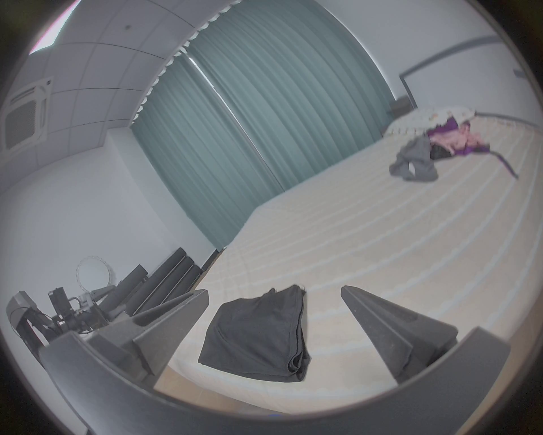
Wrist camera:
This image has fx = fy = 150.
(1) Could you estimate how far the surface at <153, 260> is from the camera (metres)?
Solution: 1.74
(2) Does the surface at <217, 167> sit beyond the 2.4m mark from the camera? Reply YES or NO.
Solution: NO.
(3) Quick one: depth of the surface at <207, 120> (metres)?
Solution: 1.54
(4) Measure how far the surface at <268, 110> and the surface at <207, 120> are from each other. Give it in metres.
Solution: 0.79
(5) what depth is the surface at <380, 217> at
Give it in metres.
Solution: 0.38
